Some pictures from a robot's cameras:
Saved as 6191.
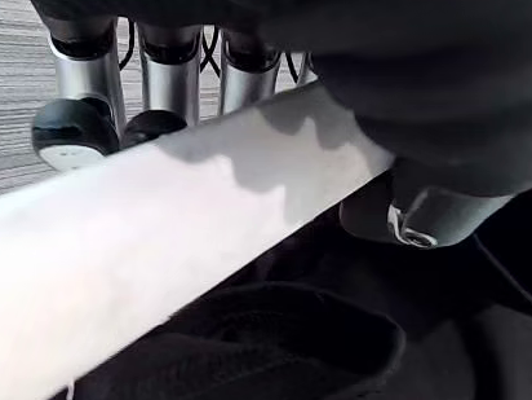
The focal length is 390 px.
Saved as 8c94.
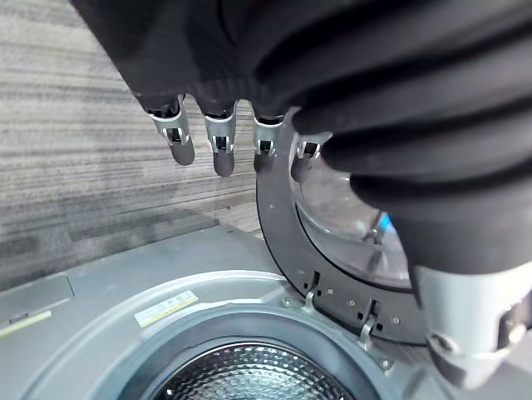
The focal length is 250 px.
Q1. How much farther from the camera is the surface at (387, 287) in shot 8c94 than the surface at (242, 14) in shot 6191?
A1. 23.3 centimeters

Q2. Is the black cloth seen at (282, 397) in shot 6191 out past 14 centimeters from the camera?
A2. No

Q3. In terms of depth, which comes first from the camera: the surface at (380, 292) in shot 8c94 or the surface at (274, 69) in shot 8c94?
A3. The surface at (274, 69) in shot 8c94

